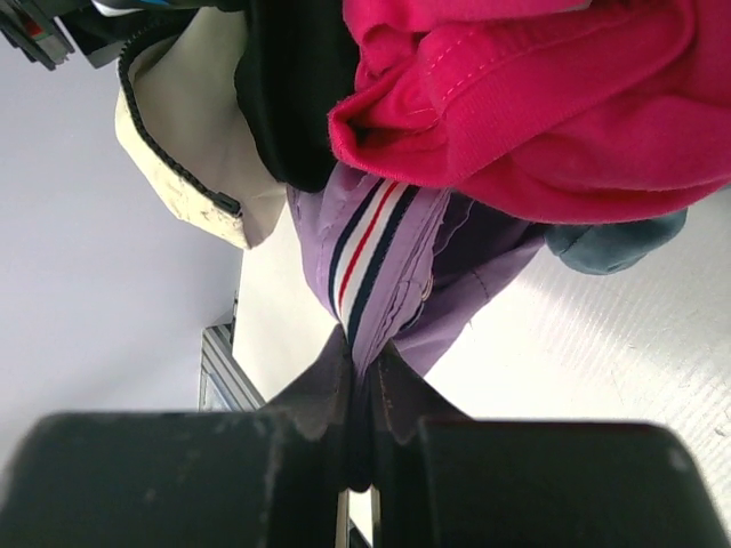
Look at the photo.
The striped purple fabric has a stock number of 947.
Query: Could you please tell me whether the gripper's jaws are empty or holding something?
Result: The gripper's jaws are holding a piece of fabric pinched between them.
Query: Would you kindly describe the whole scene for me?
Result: A dark two-jawed gripper reaches in over a pale surface where several fabric items are gathered. Red, black, cream and purple pieces can be seen, and a plain greyish area fills the left side.
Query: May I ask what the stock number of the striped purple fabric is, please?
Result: The stock number of the striped purple fabric is 947.
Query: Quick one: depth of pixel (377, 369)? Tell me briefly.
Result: That's 4.0 in.
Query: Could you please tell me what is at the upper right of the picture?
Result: It is a bunched-up piece of red or pinkish-red fabric with visible stitching.
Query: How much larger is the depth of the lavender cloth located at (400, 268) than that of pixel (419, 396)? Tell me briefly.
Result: Roughly 1.1 in.
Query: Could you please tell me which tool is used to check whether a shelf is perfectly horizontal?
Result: A spirit level.
